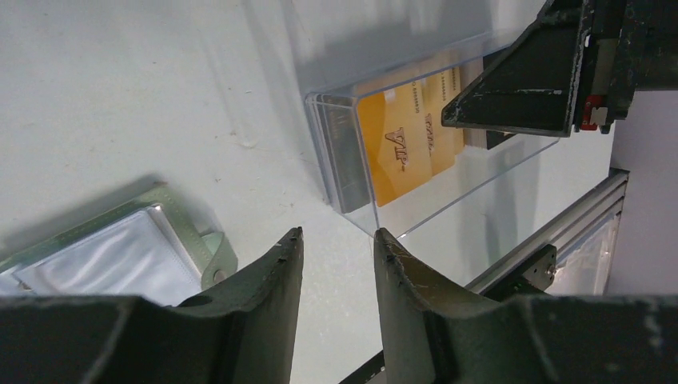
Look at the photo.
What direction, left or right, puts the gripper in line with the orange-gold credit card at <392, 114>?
right
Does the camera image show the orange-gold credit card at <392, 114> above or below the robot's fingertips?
above
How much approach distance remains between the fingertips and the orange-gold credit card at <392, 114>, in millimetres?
109 millimetres
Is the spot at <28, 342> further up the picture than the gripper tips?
no
